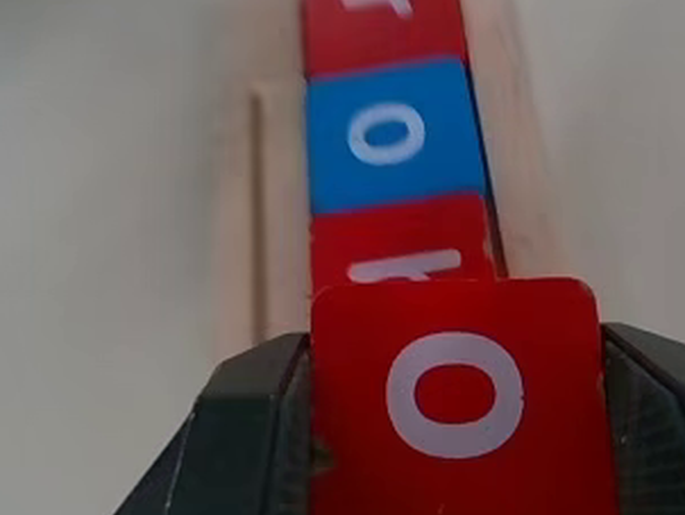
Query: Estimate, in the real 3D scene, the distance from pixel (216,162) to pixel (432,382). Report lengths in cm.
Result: About 9 centimetres.
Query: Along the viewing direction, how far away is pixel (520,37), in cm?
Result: About 18 centimetres.
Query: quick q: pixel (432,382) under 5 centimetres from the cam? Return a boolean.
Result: False
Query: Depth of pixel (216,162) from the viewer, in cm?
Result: About 18 centimetres.
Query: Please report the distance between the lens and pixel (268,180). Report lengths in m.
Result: About 0.17 metres.
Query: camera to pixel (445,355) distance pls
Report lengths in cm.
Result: About 10 centimetres.
